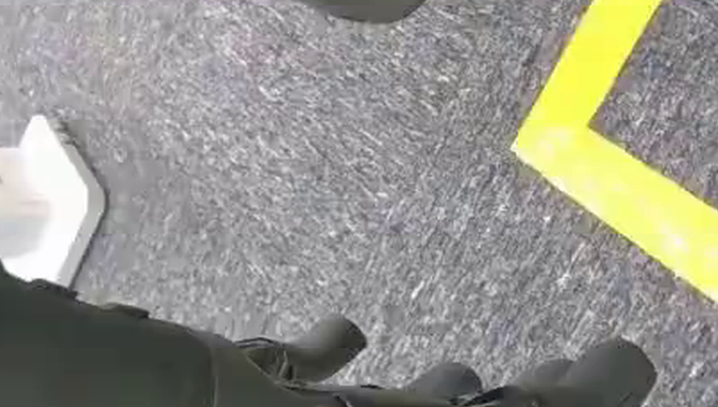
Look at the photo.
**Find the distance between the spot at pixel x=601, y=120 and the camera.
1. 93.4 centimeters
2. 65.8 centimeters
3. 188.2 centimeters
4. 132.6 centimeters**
2.

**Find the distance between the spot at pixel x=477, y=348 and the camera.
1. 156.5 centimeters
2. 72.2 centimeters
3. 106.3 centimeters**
2.

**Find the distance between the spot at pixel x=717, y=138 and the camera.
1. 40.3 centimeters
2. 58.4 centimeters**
2.

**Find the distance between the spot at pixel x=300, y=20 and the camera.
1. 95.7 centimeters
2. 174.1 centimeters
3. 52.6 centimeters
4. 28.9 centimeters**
1.

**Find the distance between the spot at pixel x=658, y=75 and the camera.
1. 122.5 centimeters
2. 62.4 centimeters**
2.

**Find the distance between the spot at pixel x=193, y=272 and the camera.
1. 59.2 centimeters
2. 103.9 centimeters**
2.

